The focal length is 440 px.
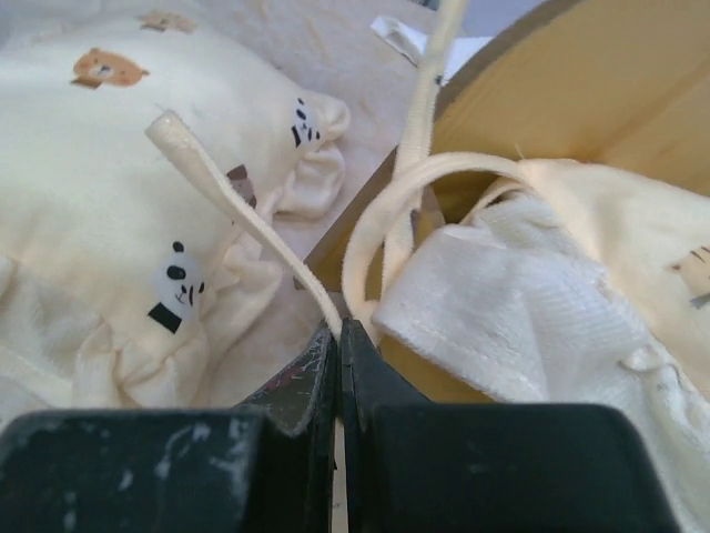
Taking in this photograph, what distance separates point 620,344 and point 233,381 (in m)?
0.16

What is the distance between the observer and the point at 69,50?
0.19 m

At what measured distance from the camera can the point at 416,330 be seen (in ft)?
0.43

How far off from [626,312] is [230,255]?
157 millimetres

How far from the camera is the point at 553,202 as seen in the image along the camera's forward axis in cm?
16.9

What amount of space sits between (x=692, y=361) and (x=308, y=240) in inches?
7.75

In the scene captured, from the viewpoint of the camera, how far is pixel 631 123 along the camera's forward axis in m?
0.18

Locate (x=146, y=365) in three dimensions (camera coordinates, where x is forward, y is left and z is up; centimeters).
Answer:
(15.5, 7.5, -3.4)

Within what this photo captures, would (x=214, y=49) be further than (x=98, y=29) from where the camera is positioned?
Yes

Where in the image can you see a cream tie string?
[239, 211]

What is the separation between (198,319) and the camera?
17.5 centimetres

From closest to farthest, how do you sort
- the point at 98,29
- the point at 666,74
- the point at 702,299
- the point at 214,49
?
the point at 702,299, the point at 666,74, the point at 98,29, the point at 214,49

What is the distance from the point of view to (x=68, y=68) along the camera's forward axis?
0.587 ft

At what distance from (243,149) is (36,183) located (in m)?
0.09

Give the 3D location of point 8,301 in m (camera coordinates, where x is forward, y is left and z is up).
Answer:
(0.146, 0.118, -0.011)

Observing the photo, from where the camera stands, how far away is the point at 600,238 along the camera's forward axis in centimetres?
15.9

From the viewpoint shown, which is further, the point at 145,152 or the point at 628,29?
the point at 145,152

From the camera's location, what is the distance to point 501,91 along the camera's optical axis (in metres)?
0.15
